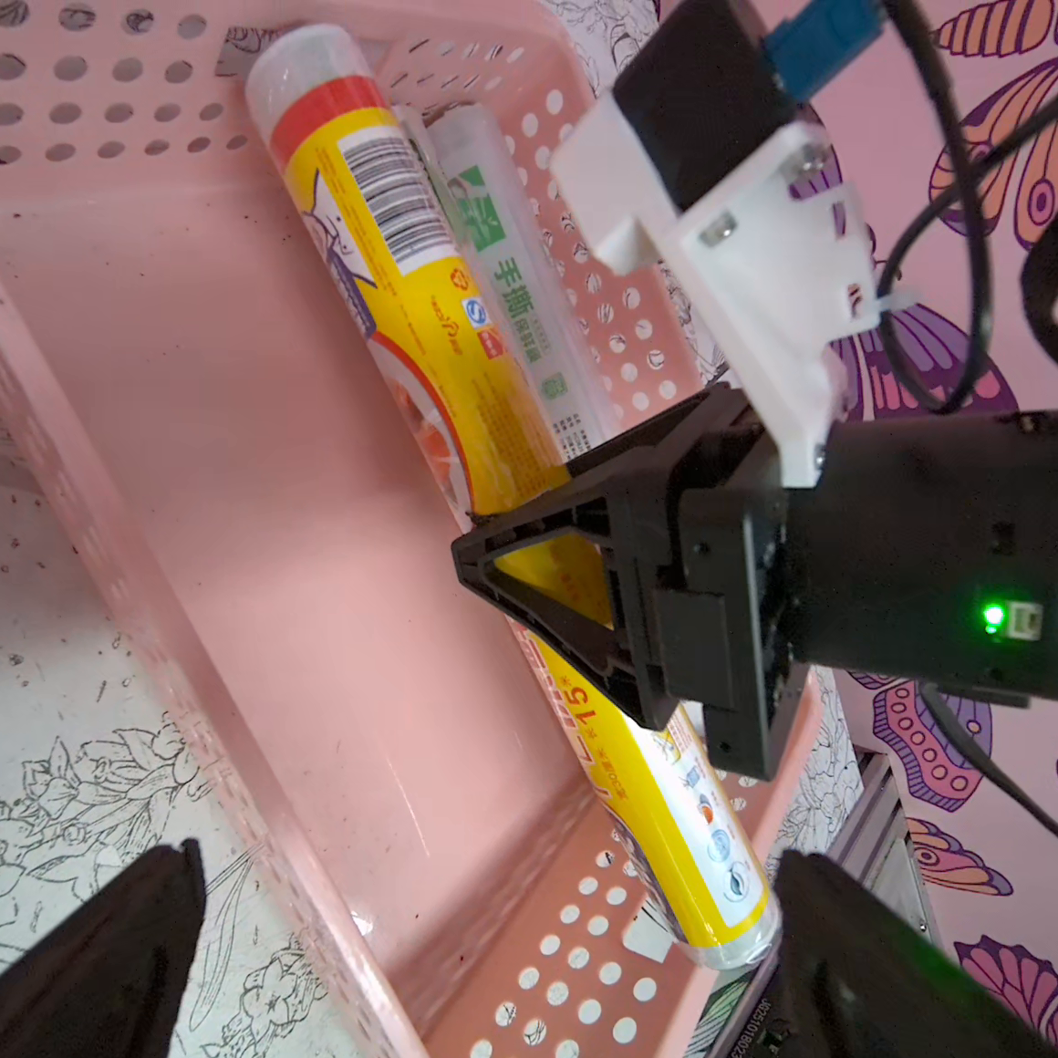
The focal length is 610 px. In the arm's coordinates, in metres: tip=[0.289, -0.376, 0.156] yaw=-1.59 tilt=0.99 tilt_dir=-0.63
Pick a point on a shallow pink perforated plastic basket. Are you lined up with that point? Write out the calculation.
Shallow pink perforated plastic basket: pixel (121, 267)
Spot straight below the gripper: (206, 805)
Gap right in the image ≈ -0.047 m
Gap up in the image ≈ 0.160 m
Image right, in the arm's axes = (cos(yaw), sin(yaw)) = (cos(-1.59), sin(-1.59)) = (-0.019, -1.000)
Image up, in the arm's axes = (-sin(yaw), cos(yaw)) = (1.000, -0.019)
Move = gap right × image right + gap up × image up = -0.047 × (-0.019, -1.000) + 0.160 × (1.000, -0.019) = (0.161, 0.044) m
Goal = tip + move = (0.289, -0.376) + (0.161, 0.044) = (0.450, -0.332) m
Length of the move = √(0.161² + 0.044²) = 0.167 m
Lined up (within 0.02 m)? 0.167 ≥ 0.02, so no
